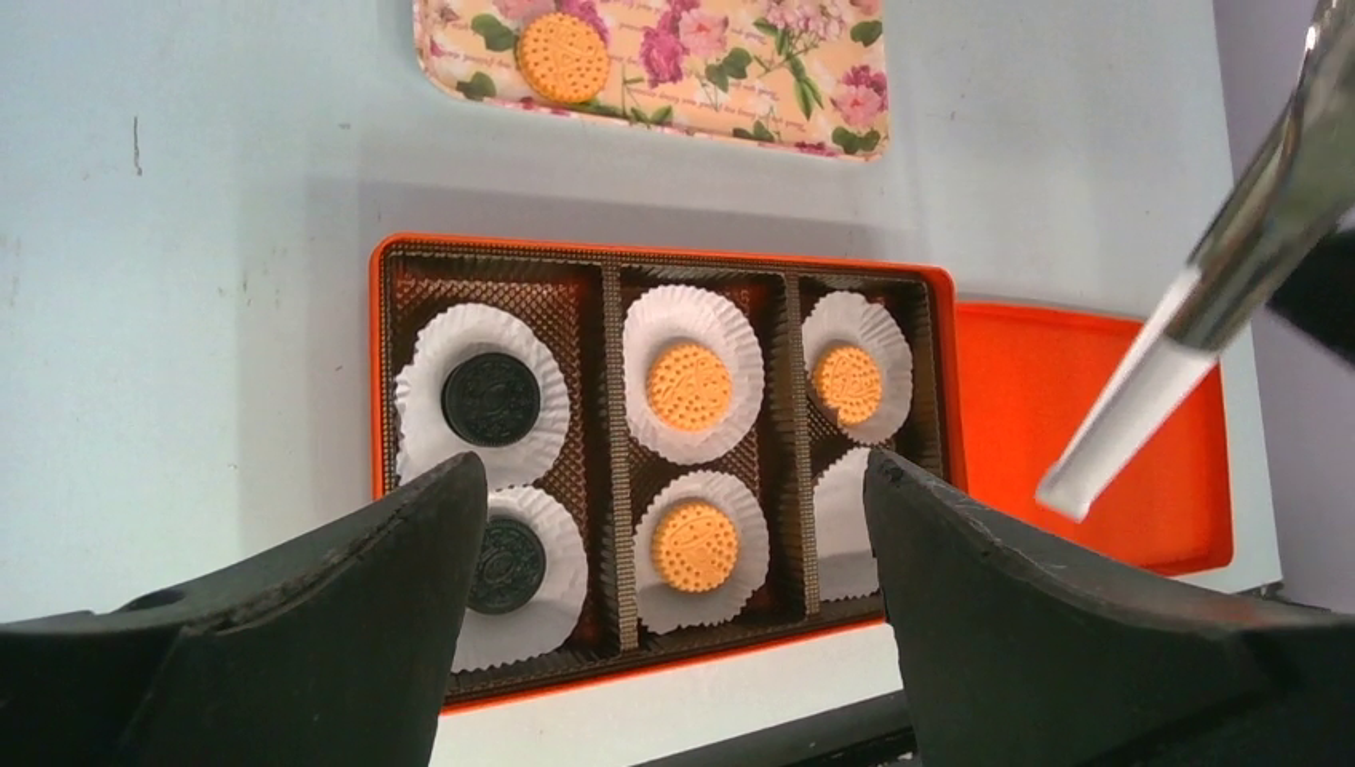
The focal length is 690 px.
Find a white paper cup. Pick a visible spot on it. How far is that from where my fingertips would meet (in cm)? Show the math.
Where the fingertips would meet: pixel (674, 466), depth ≈ 14.9 cm
White paper cup: pixel (849, 320), depth ≈ 42.6 cm
Ahead = object depth − fingertip depth = 42.6 − 14.9 = 27.7 cm
Right of the fingertips ≈ 10.5 cm
Down from the fingertips ≈ -5.7 cm
Straight-line distance = √(ahead² + right² + down²) = √(27.7² + 10.5² + (-5.7)²) = 30.2 cm
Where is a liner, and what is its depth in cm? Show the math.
Position in the image: (670, 608)
Edges: (694, 472), (708, 624)
Apparent size = √((708 − 694)² + (624 − 472)²) = 153 px
True size ≈ 8.0 cm
Distance from the camera = focal length × true size / apparent size = 690 × 8.0 / 153 = 36.1 cm
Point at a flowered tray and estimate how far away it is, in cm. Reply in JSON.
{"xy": [740, 71], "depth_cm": 42.7}
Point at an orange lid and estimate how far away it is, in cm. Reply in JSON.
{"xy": [1042, 355], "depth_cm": 52.2}
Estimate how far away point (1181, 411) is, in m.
0.591
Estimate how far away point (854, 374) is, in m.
0.425
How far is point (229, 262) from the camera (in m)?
0.306
